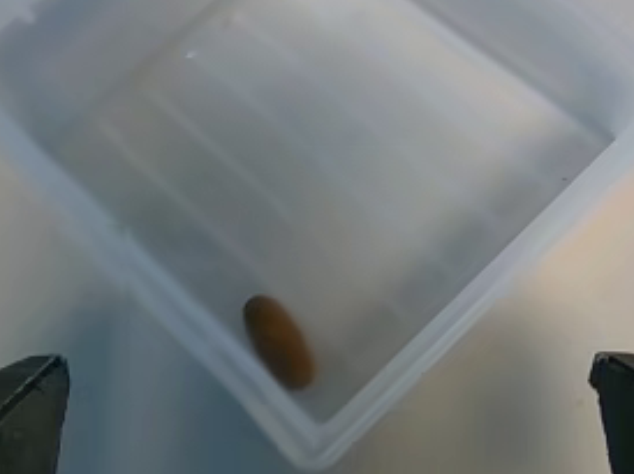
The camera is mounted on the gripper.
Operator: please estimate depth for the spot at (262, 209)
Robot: 0.183m
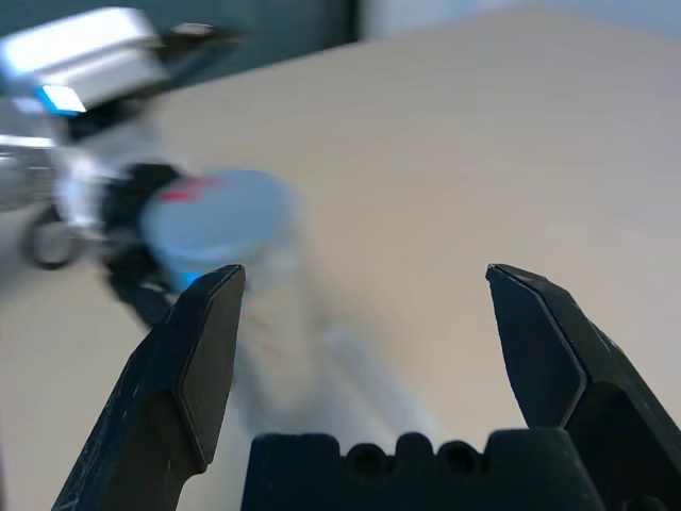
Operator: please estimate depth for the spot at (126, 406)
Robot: 0.073m
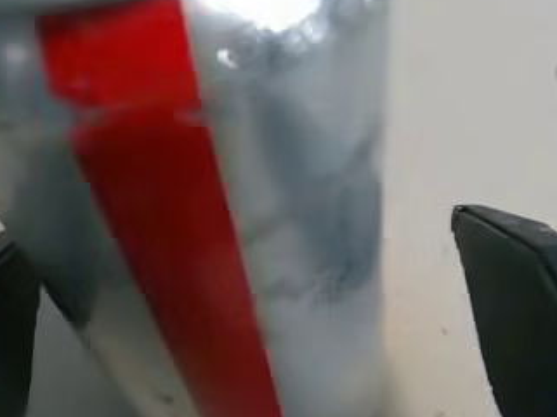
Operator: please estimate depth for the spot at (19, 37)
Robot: 0.067m
